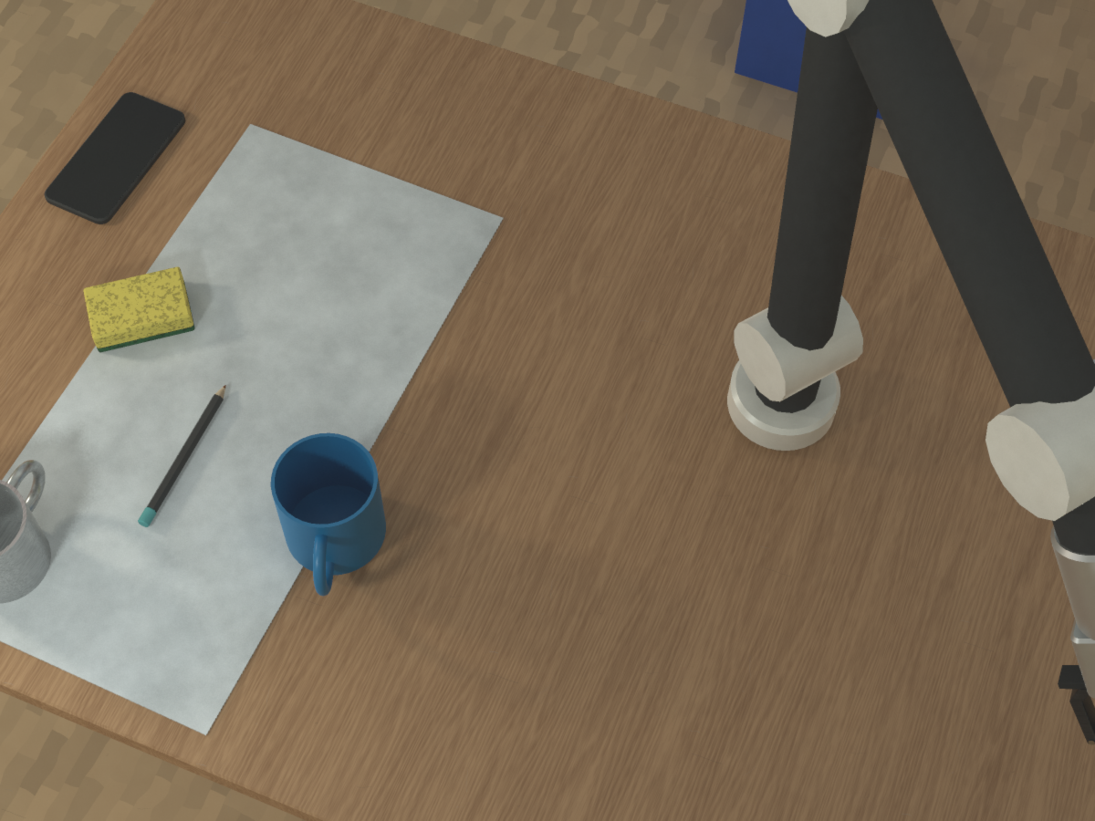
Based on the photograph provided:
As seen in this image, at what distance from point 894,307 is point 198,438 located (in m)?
0.638

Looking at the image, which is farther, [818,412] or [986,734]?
[818,412]

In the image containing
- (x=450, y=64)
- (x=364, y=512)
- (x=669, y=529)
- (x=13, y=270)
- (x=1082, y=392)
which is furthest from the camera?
(x=450, y=64)

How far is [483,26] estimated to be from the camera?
109.76 inches

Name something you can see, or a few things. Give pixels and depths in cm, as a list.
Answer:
- sponge (139, 309): 145.4 cm

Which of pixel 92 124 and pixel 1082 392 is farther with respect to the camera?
pixel 92 124

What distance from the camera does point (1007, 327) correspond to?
98.4cm

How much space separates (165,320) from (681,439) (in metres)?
0.469

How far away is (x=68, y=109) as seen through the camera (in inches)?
105.74

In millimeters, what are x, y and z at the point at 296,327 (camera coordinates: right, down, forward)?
(-228, -75, 1477)

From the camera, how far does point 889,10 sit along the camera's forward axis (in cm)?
98.8

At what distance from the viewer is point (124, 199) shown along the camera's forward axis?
1.544m

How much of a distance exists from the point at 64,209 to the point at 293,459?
0.401 metres

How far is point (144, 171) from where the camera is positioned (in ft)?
5.113

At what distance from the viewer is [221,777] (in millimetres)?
1273

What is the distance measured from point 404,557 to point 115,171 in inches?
19.47

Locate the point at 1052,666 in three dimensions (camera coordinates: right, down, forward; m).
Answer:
(0.411, 0.208, 1.325)

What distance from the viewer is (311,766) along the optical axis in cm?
127.6
